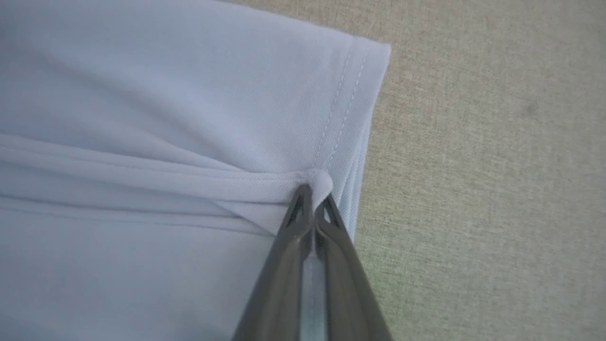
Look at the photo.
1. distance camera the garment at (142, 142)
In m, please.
0.101 meters
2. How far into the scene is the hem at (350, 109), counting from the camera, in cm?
10.9 centimeters
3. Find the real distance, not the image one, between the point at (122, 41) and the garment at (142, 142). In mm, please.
50 millimeters
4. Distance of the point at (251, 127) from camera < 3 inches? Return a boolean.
false
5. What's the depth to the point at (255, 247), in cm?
10.0 centimeters
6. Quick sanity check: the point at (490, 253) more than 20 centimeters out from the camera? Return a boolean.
false
